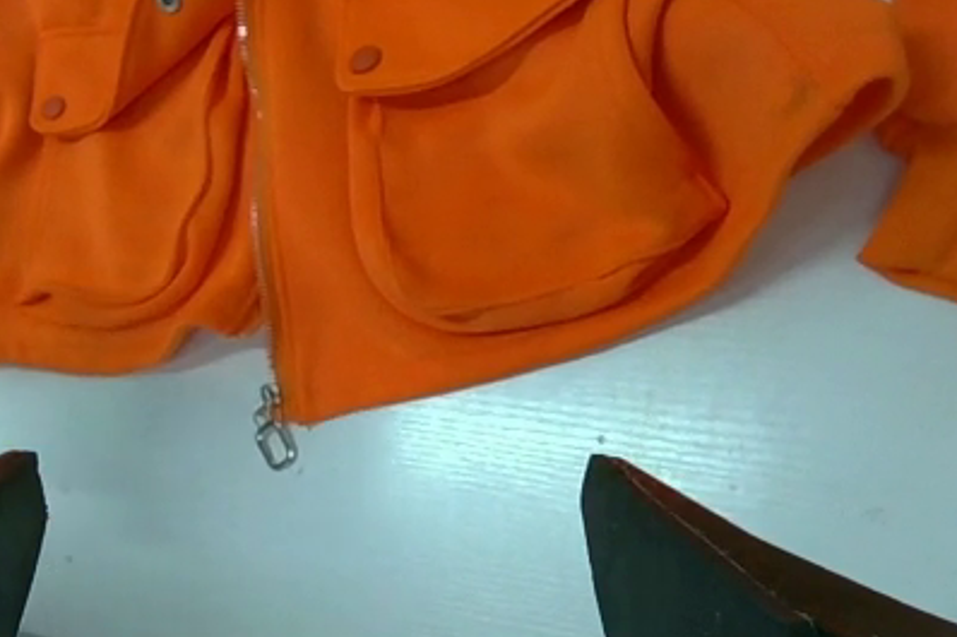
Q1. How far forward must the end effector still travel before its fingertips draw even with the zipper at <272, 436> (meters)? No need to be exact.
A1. around 0.19 m

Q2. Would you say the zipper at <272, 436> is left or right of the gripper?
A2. left

